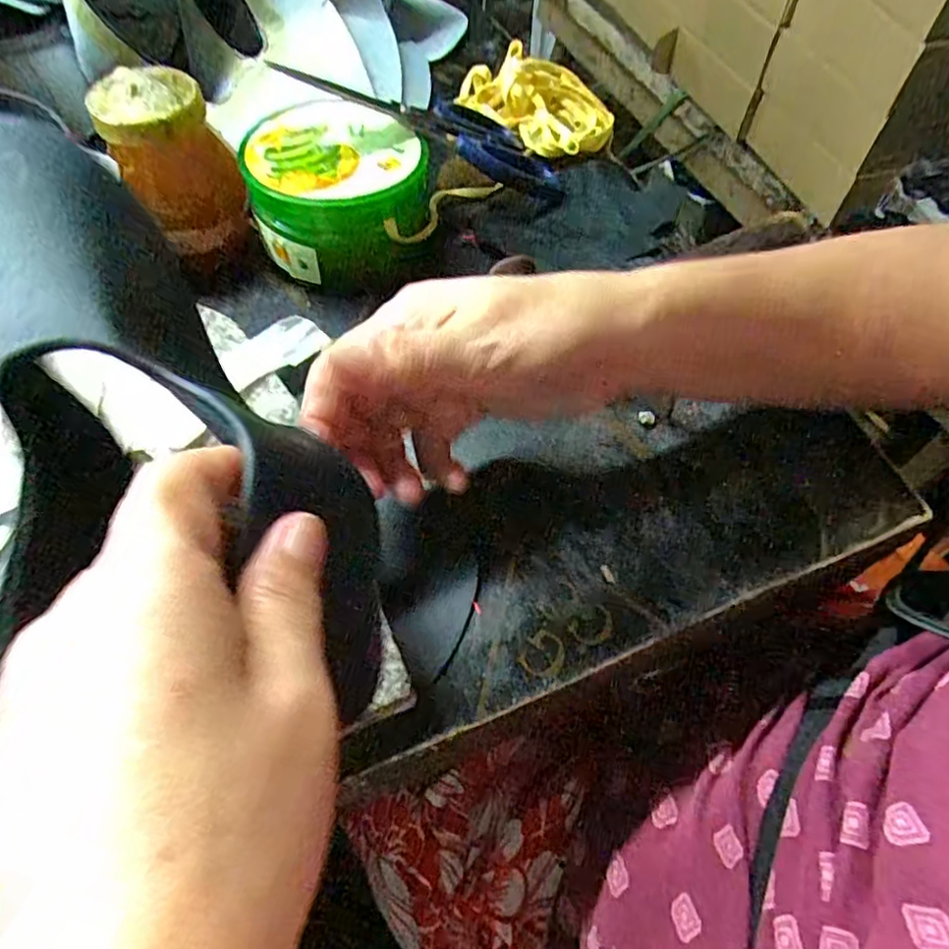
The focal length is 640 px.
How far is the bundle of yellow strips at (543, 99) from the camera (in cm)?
45.0
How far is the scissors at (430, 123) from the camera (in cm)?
38.6
